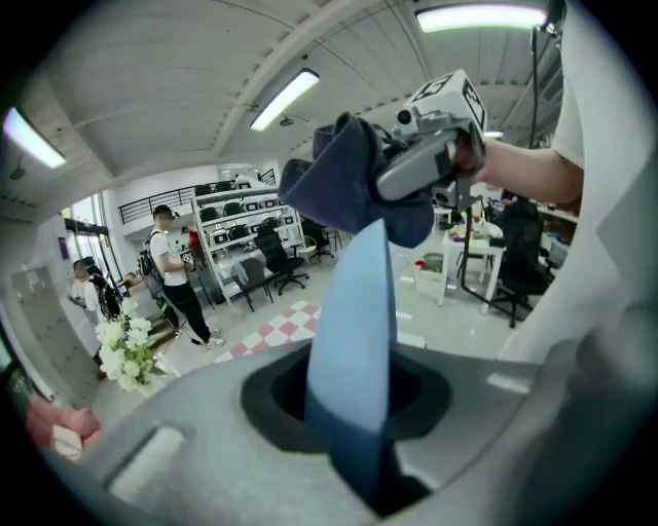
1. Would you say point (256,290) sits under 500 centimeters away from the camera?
yes
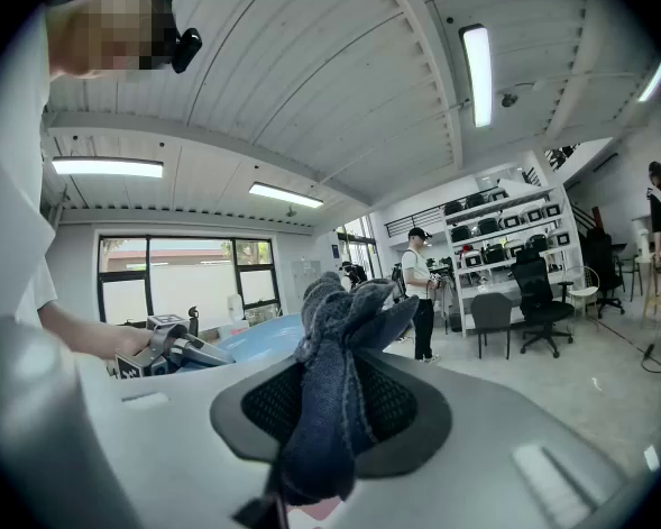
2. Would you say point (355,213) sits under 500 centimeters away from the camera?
yes
